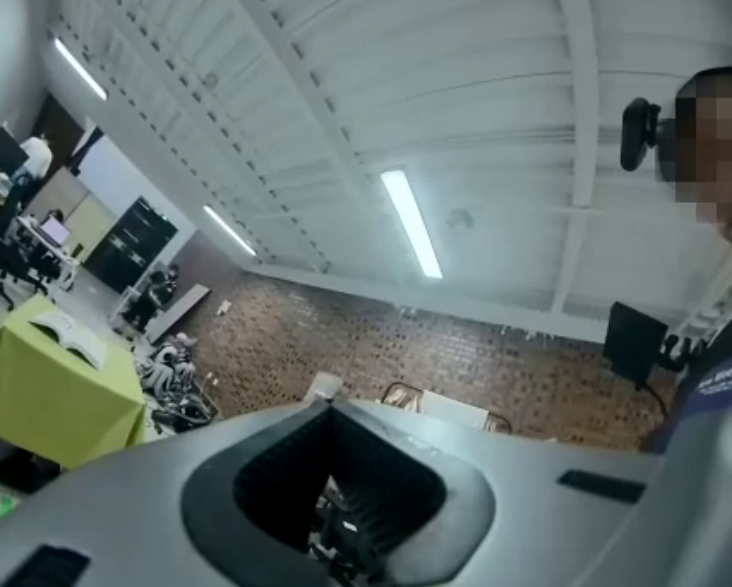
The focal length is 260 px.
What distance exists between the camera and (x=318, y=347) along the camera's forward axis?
128.68 inches

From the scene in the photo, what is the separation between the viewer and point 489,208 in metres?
2.001

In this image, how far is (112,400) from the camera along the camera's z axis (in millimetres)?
649

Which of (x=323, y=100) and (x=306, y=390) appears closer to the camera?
(x=323, y=100)

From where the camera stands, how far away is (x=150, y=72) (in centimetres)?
152.5

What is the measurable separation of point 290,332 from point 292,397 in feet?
3.183

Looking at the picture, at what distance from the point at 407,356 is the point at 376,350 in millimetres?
363

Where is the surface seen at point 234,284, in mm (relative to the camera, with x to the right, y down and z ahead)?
(-2753, -168, 4979)

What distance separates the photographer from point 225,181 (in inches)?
127.14

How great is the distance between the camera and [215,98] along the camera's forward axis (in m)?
1.921

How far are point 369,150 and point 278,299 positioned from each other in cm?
292.9

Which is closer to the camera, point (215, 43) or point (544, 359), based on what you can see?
point (215, 43)

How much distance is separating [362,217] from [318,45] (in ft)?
5.624

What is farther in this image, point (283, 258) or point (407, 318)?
point (283, 258)

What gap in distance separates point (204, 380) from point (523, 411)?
4341mm

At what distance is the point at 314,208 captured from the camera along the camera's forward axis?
2989 millimetres

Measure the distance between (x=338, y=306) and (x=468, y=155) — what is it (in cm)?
246.1

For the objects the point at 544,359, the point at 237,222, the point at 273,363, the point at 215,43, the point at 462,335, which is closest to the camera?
the point at 215,43

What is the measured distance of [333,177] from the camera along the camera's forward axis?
2416mm

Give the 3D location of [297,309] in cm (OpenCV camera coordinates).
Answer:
(-102.9, 25.7, 382.5)

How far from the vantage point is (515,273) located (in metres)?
2.502

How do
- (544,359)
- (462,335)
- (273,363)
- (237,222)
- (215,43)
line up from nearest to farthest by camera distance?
(215,43), (544,359), (462,335), (273,363), (237,222)

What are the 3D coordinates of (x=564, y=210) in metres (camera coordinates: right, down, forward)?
(1.509, -0.583, 1.685)
